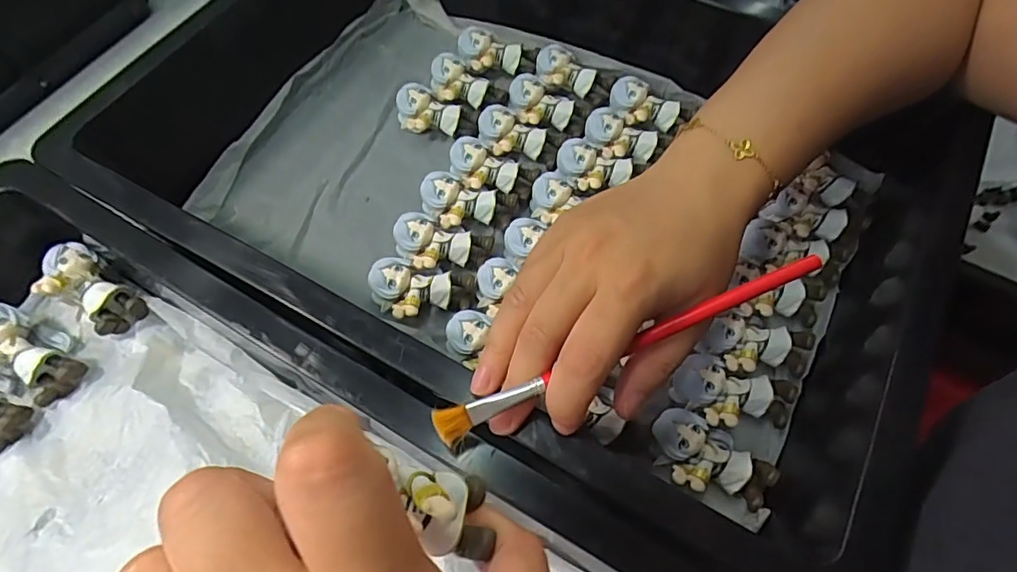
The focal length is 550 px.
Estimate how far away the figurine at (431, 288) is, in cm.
33.5
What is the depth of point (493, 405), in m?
0.210
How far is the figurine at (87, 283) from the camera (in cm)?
30.4
